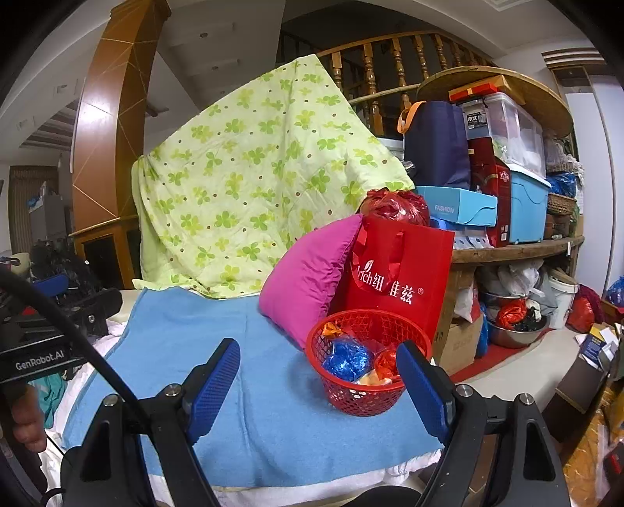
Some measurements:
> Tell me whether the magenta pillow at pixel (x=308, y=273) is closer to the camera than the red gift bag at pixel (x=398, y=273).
nope
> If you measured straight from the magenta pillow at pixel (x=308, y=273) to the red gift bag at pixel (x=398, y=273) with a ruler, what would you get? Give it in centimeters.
24.4 cm
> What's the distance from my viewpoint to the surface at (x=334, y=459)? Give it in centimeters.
34.2 cm
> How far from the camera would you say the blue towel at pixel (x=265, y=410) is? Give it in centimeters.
43.4 cm
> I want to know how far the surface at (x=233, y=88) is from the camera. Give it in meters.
3.095 m
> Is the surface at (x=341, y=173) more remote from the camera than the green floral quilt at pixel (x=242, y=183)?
nope
